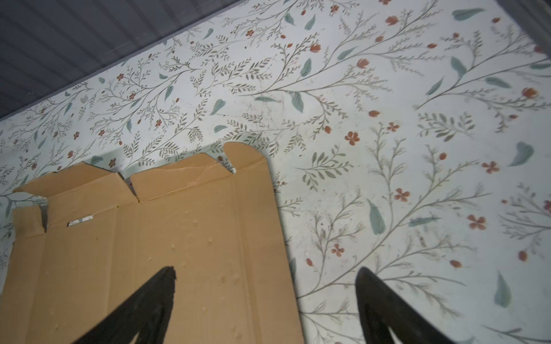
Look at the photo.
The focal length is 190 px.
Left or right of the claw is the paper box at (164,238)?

left

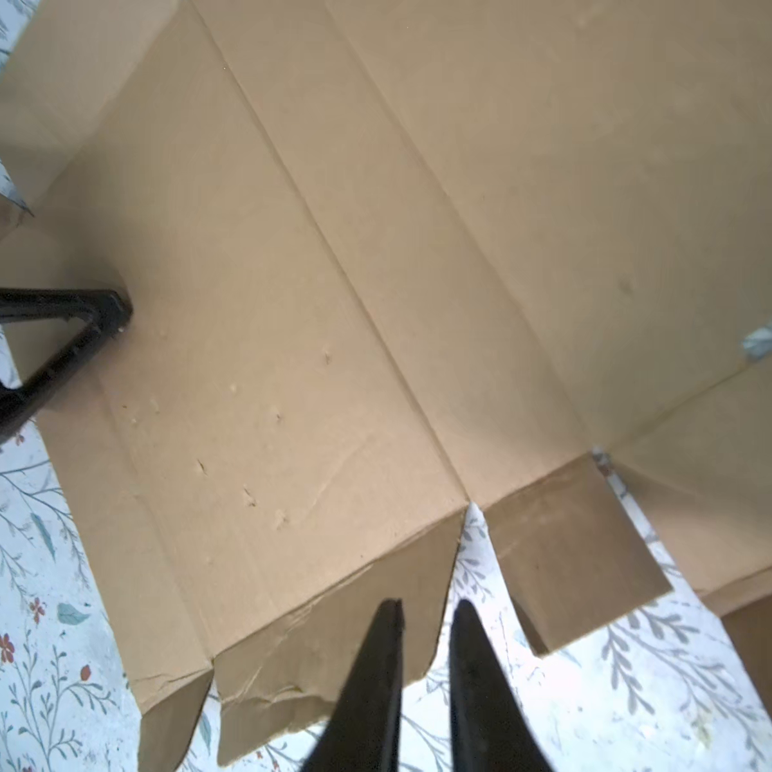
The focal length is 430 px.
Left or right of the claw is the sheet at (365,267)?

left

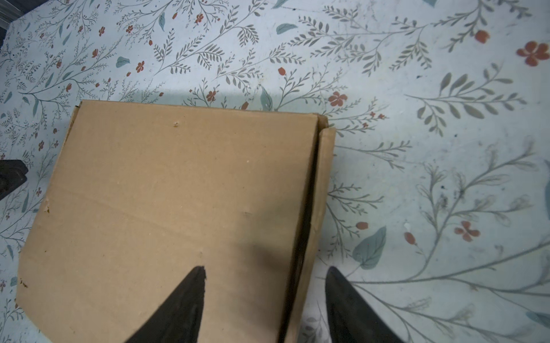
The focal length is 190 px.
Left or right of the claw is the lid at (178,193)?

left

